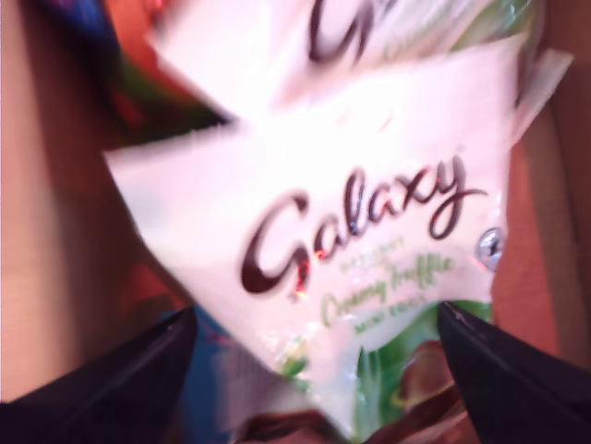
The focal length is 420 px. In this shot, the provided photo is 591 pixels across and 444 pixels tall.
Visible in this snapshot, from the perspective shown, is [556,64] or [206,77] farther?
[556,64]

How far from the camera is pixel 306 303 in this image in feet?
0.40

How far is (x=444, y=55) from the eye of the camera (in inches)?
5.18

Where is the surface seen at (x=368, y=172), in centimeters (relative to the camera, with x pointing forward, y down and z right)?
(12.8, -1.7, 2.1)

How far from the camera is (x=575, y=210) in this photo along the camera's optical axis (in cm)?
19.1

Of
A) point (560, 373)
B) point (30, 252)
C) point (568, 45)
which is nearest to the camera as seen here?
point (560, 373)

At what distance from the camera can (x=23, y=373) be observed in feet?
0.37

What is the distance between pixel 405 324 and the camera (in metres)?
0.13

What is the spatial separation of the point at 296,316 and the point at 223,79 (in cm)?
6.8

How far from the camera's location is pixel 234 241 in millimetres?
118

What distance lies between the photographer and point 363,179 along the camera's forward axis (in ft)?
0.42

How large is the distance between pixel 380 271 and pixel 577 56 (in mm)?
130

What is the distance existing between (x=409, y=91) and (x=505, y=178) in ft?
0.14

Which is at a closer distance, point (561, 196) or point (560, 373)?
point (560, 373)

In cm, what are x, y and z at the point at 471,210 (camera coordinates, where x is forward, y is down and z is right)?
(13.5, -0.5, 5.5)

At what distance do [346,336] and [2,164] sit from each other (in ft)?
0.35

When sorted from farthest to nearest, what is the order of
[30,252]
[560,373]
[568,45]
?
[568,45] > [30,252] > [560,373]

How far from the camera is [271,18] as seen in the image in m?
0.11

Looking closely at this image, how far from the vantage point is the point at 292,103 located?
0.390 ft

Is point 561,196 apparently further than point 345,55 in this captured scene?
Yes

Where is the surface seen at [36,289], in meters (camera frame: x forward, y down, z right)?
(0.115, 0.017, -0.072)

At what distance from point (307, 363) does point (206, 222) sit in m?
0.05

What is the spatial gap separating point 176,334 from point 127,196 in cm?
4.0
